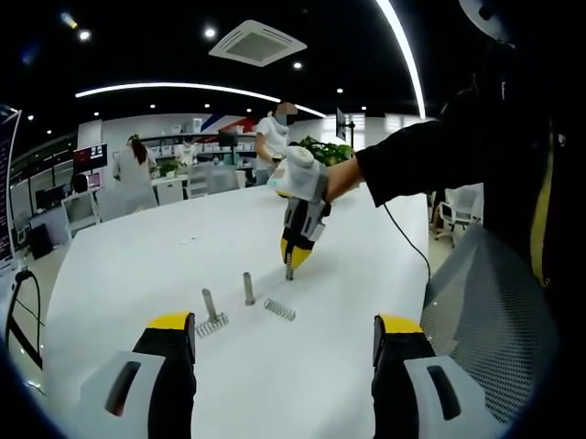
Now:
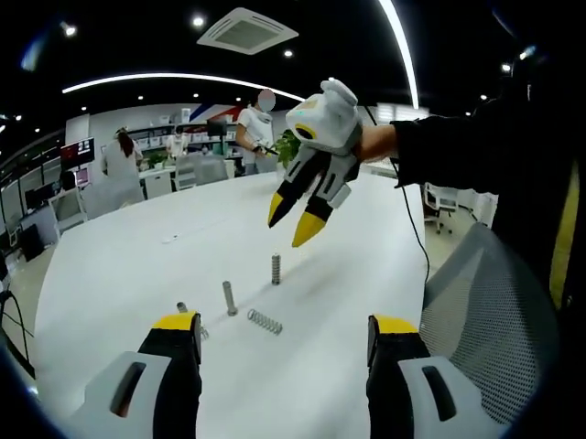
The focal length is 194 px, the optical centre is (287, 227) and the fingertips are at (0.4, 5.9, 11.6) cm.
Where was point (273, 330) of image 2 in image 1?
[287, 317]
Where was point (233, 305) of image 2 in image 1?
[251, 294]
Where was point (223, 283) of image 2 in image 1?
[244, 274]
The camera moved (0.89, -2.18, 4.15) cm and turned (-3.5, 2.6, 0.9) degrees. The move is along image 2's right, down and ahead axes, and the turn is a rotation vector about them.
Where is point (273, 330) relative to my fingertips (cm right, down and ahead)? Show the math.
Same point in image 1: (287, 317)
Lens distortion: too large to triangulate
Estimated depth ≈ 23.8 cm
Right of the camera ≈ -2.0 cm
Down from the camera ≈ 14.2 cm
From the fingertips = (right, down, depth) - fingertips = (-2.0, 14.2, 23.8) - (0.4, 5.9, 11.6) = (-2.4, 8.3, 12.2) cm
Between the fingers? no
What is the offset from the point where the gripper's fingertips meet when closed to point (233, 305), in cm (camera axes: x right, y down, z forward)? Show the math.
Same point in image 1: (251, 294)
Lens distortion: too large to triangulate
Estimated depth ≈ 25.5 cm
Right of the camera ≈ -7.9 cm
Down from the camera ≈ 11.2 cm
From the fingertips = (right, down, depth) - fingertips = (-7.9, 11.2, 25.5) - (0.4, 5.9, 11.6) = (-8.3, 5.3, 13.9) cm
Between the fingers? no
